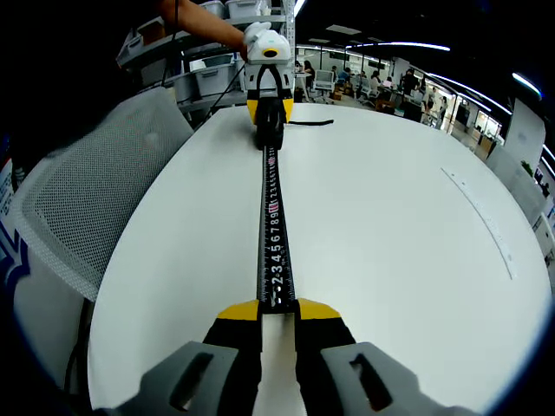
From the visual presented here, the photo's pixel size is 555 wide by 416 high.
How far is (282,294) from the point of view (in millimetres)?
122

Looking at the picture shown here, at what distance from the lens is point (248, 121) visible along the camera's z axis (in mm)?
419

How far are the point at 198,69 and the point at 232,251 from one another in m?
1.440

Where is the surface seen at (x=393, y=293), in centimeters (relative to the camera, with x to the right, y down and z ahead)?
(9.5, 6.7, 12.4)

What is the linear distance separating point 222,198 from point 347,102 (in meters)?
4.962

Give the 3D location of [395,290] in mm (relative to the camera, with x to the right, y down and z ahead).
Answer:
(99, 66, 125)

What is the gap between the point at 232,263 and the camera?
0.489ft

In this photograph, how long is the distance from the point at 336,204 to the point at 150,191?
26.1 centimetres

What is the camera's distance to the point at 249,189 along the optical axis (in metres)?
0.220

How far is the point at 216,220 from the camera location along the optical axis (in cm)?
18.4

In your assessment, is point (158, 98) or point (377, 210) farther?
point (158, 98)

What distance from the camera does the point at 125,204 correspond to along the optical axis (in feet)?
0.710

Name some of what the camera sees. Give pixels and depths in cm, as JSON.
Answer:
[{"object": "case", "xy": [270, 117], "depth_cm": 26.1}, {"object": "blade", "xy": [275, 235], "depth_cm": 16.3}]

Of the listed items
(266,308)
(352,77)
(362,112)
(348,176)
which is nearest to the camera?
(266,308)

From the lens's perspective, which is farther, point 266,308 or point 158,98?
point 158,98

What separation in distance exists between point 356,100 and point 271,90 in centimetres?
453.8

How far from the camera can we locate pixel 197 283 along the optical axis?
5.28 inches

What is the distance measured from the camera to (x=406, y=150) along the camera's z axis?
32.9cm
